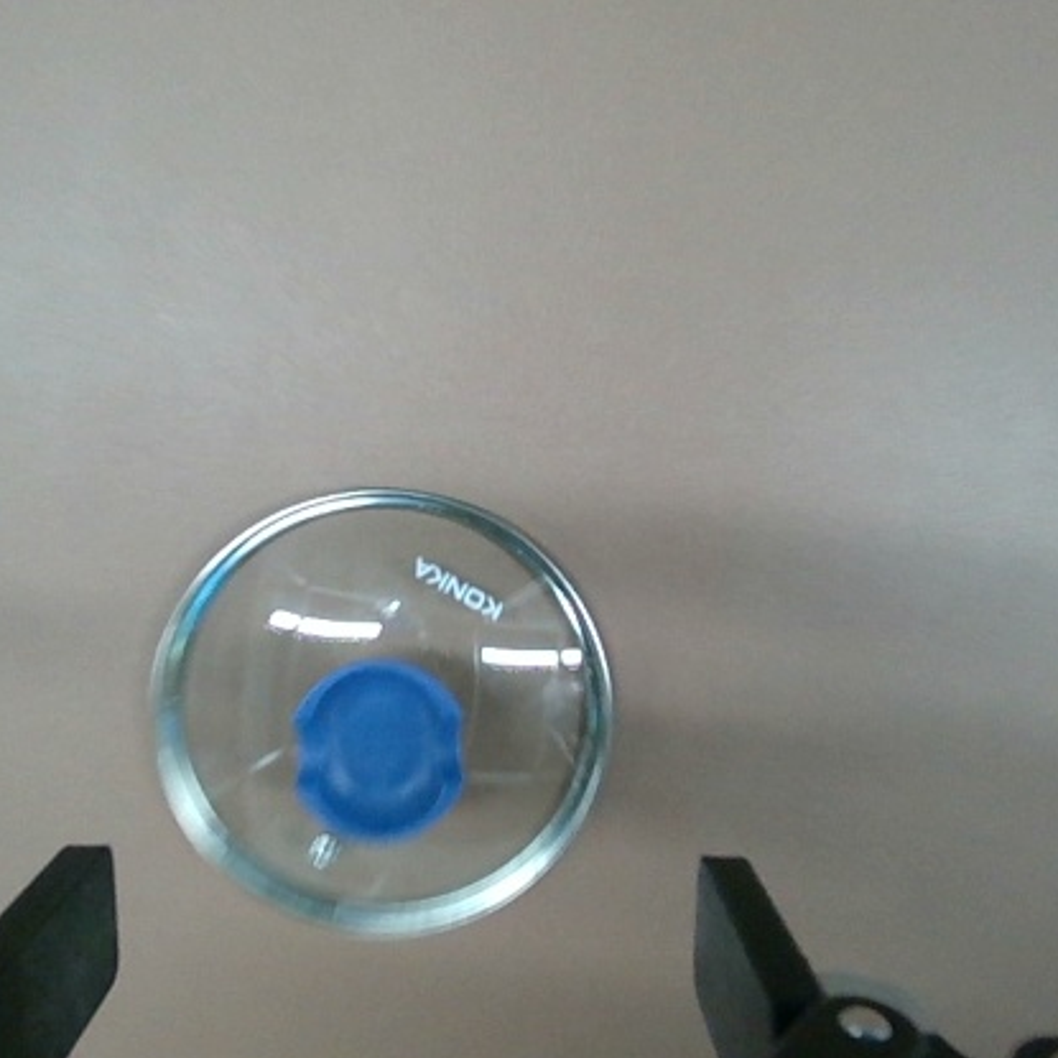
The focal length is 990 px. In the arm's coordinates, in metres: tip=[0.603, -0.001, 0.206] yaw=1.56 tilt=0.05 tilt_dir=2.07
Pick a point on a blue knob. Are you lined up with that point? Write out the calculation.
Blue knob: at (378, 725)
Spot straight below the gripper: (419, 696)
Offset right in the image ≈ -0.014 m
Offset up in the image ≈ -0.009 m
Image right, in the arm's axes = (cos(yaw), sin(yaw)) = (cos(1.56), sin(1.56)) = (0.011, 1.000)
Image up, in the arm's axes = (-sin(yaw), cos(yaw)) = (-1.000, 0.011)
Move = offset right × image right + offset up × image up = -0.014 × (0.011, 1.000) + (-0.009) × (-1.000, 0.011) = (0.009, -0.014) m
New position = tip + move = (0.603, -0.001) + (0.009, -0.014) = (0.612, -0.015) m
Distance to move = √(0.009² + (-0.014)²) = 0.017 m
Lined up (within 0.02 m)? 0.017 < 0.02, so yes
